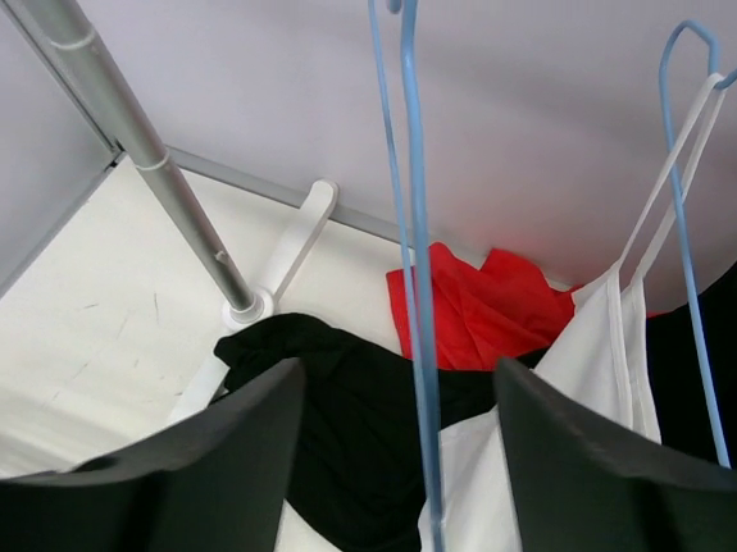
| the red garment near (476, 308) separation from fingertips | 38.6 cm. |
